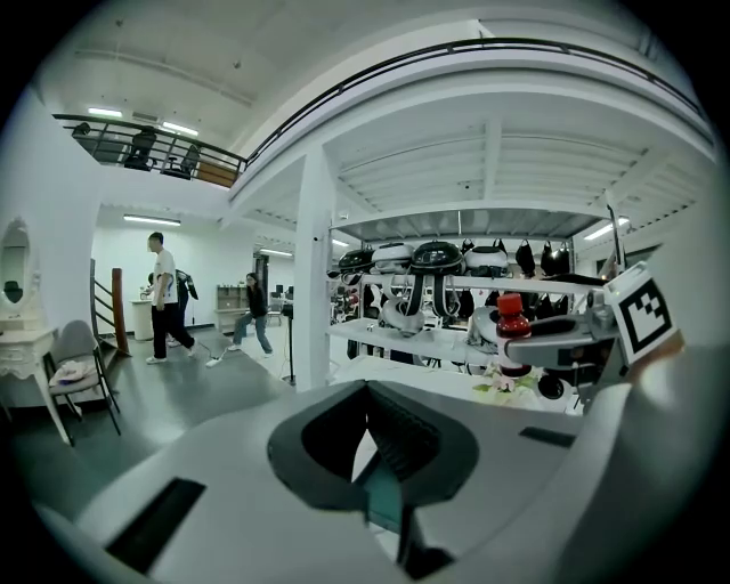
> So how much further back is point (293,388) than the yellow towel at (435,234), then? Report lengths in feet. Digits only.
No yellow towel in this image
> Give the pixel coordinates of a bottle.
(512,334)
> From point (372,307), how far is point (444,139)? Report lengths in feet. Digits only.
6.5
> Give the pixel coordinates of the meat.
Meat not found
